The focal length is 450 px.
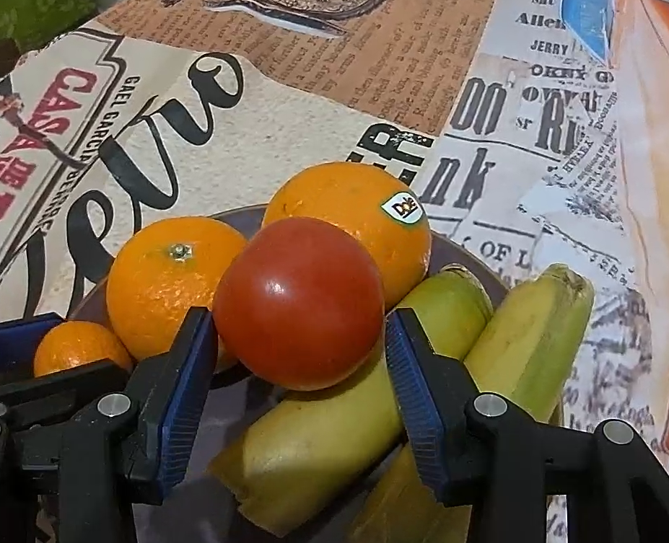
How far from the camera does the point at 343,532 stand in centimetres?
12.9

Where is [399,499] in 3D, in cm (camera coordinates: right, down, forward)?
(1.8, 6.0, 10.6)

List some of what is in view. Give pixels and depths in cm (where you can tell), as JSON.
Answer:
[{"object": "red tomato", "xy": [299, 303], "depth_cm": 10.5}, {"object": "large orange", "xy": [355, 218]}]

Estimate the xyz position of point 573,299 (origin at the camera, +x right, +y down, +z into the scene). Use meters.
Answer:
(0.079, 0.011, 0.133)

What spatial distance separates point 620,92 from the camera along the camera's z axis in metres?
0.243

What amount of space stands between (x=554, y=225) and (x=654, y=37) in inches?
8.79

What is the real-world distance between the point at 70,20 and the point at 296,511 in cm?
153.5

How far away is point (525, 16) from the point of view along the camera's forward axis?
305 millimetres

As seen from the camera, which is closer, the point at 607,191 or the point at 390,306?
the point at 390,306

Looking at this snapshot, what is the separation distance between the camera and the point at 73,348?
13.3 cm

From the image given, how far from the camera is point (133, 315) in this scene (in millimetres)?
145

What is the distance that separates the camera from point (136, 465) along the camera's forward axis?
0.067 metres

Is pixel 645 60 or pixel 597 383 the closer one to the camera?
pixel 597 383

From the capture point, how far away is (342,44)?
299 mm

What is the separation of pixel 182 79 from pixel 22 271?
0.164m

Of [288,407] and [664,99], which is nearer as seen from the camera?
[288,407]

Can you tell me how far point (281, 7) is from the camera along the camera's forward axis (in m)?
0.306

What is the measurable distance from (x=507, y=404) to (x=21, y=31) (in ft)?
4.704
